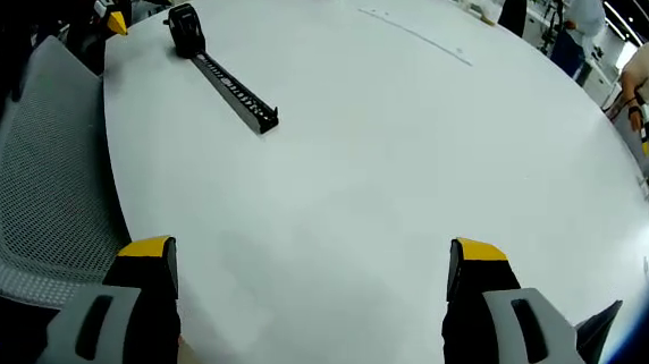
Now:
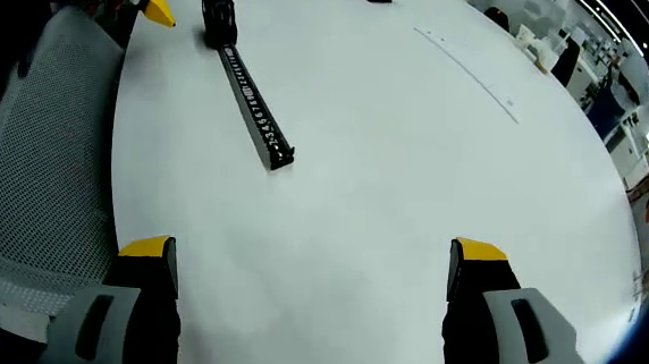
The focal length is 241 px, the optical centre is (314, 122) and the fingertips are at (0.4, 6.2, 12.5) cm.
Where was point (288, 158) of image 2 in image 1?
[274, 119]
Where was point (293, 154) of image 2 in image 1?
[277, 115]
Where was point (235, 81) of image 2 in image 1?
[213, 76]
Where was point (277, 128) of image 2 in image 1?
[259, 100]
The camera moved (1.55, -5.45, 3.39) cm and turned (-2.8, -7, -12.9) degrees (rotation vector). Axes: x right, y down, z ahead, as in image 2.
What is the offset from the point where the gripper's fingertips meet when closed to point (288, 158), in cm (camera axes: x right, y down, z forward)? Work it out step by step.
In image 1: (274, 119)
Lens distortion: small
With the camera's turn undone = (274, 119) rotated by (2.8, 7, 12.9) degrees = (306, 102)
Parallax in y = 102 - 158 = -56 px
Pixels from centre = 102 - 122 = -20 px
Depth = (focal length * move down - pixels from centre * move ahead) / parallax = (241 * (-5.45) - (-20) * 3.39) / (-56) = (-1313.45 - (-67.8)) / (-56) = -1245.65 / (-56) = 22.2 cm
Right of the camera = (x - centre x) * depth / focal length = (288 - 314) * 22.2 / 241 = -2.4 cm
Down from the camera = (y - centre y) * depth / focal length = (158 - 122) * 22.2 / 241 = 3.3 cm
Offset = (right, down, depth) - fingertips = (-2.4, 3.3, 22.2) - (0.4, 6.2, 12.5) = (-2.8, -2.9, 9.7) cm
Between the fingers? no
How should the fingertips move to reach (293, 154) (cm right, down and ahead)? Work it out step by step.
In image 1: (277, 115)
Lens distortion: small
With the camera's turn undone = (277, 115) rotated by (2.8, 7, 12.9) degrees = (310, 99)
Parallax in y = 99 - 154 = -55 px
Pixels from centre = 99 - 122 = -23 px
Depth = (focal length * move down - pixels from centre * move ahead) / parallax = (241 * (-5.45) - (-23) * 3.39) / (-55) = (-1313.45 - (-77.97)) / (-55) = -1235.48 / (-55) = 22.5 cm
Right of the camera = (x - centre x) * depth / focal length = (293 - 314) * 22.5 / 241 = -2.0 cm
Down from the camera = (y - centre y) * depth / focal length = (154 - 122) * 22.5 / 241 = 3.0 cm
Offset = (right, down, depth) - fingertips = (-2.0, 3.0, 22.5) - (0.4, 6.2, 12.5) = (-2.4, -3.2, 10.0) cm
Between the fingers? no
